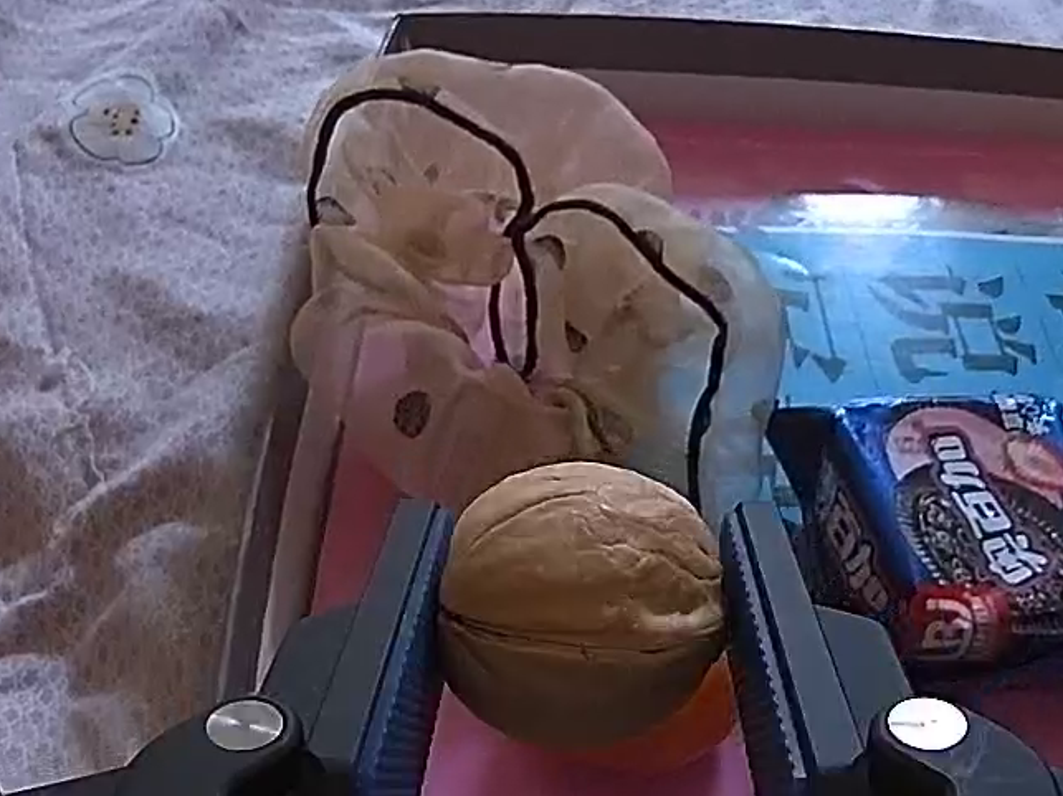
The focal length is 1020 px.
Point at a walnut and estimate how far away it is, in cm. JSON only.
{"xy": [582, 598], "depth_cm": 9.9}
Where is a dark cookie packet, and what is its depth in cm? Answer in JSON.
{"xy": [971, 540], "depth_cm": 16.4}
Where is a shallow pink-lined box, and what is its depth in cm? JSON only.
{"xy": [847, 53], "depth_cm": 29.8}
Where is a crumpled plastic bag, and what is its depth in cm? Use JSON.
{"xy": [483, 260], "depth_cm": 19.3}
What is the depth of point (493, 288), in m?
0.19
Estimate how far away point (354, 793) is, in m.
0.07
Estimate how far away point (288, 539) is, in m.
0.17
